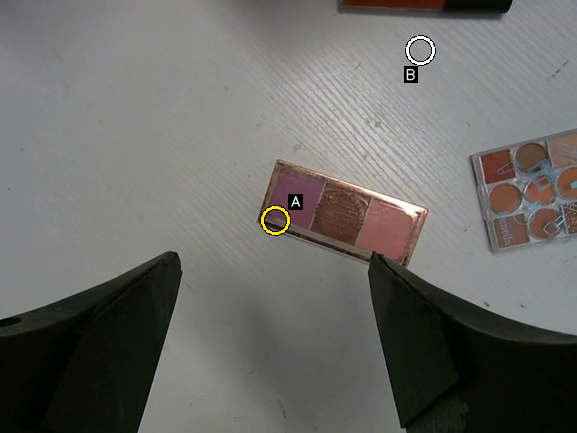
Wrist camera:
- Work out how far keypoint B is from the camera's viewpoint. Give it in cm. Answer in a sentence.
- Along the camera's viewing axis, keypoint B is 22.9 cm out.
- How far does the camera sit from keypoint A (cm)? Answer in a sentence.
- Measured from the camera, keypoint A is 24.7 cm away.
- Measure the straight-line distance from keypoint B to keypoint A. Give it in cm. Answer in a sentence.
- Measured point to point, keypoint B and keypoint A are 14.8 cm apart.
